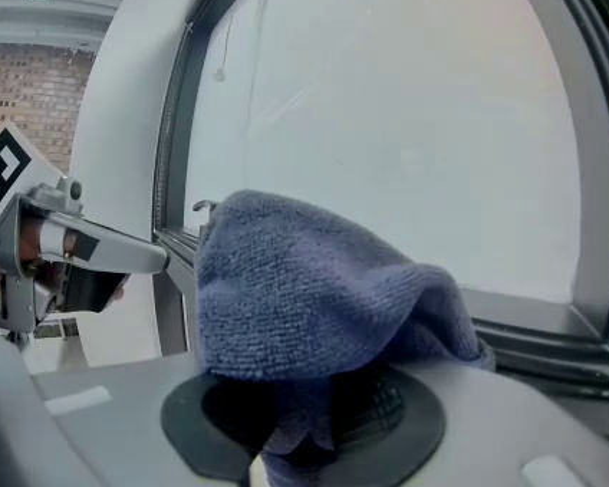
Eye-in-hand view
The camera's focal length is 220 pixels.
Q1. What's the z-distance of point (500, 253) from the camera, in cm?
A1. Approximately 11.4 centimeters.

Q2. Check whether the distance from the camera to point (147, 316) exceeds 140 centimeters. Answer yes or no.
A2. No.

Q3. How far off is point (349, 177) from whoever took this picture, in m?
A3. Approximately 0.198 meters.

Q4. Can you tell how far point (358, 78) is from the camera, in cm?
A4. Approximately 18.2 centimeters.

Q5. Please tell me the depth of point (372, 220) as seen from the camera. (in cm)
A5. Approximately 18.3 centimeters.

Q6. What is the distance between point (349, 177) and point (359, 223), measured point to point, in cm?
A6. Approximately 4.5 centimeters.

